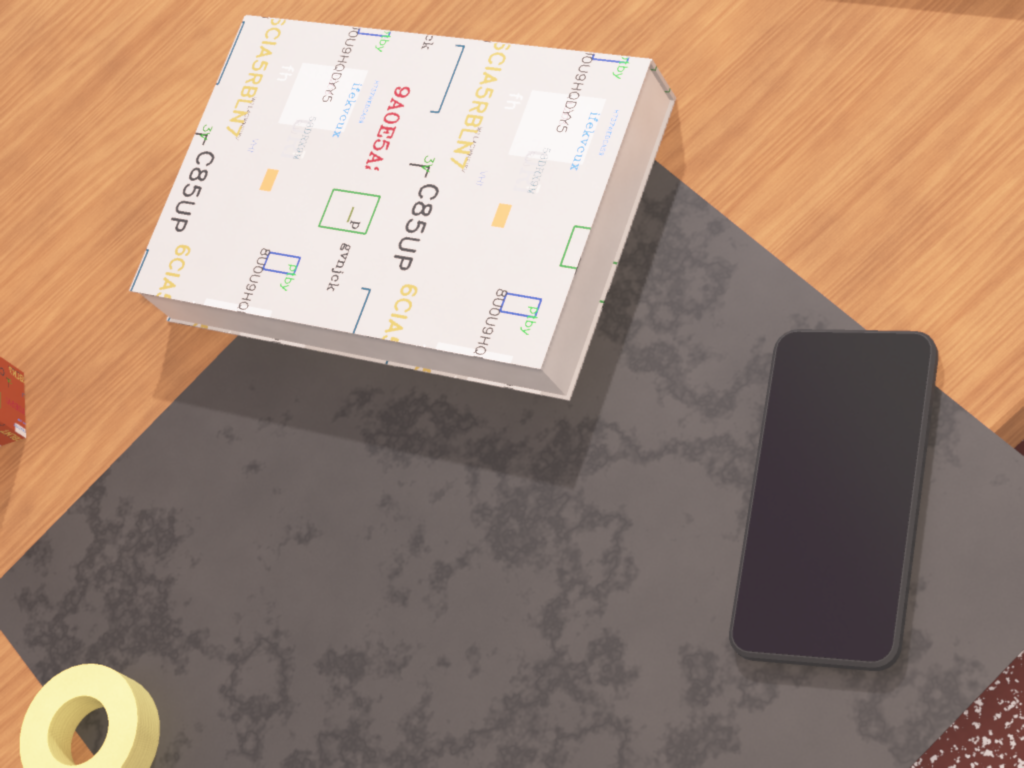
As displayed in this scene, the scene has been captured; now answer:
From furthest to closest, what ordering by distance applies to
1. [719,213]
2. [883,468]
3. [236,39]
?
[236,39], [719,213], [883,468]

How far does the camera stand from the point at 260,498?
97.5 centimetres

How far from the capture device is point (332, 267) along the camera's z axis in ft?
3.171

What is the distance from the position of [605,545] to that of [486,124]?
206 millimetres

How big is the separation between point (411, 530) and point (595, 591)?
9.5 cm

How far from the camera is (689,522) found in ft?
2.907

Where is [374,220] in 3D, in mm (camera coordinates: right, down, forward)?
(-63, -75, 968)

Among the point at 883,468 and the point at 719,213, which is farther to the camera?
the point at 719,213

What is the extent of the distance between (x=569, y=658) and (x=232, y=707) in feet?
0.526

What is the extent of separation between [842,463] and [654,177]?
176 mm

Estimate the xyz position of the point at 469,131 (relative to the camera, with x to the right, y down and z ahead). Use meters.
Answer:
(-0.020, -0.116, 0.967)

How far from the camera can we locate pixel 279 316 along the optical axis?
3.173ft

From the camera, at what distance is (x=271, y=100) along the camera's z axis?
102.1cm

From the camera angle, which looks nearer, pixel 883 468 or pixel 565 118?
pixel 883 468

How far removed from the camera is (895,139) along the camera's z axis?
921 mm

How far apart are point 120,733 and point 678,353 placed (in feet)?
0.977

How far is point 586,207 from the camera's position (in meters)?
0.926

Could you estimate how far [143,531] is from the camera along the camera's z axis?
3.257 feet

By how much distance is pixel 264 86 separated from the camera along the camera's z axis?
1.026 metres

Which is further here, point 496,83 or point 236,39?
point 236,39

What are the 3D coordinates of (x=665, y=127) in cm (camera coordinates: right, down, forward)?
(7.1, -11.8, 96.9)

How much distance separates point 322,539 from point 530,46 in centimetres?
24.6

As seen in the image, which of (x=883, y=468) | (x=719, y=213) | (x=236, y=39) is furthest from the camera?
(x=236, y=39)
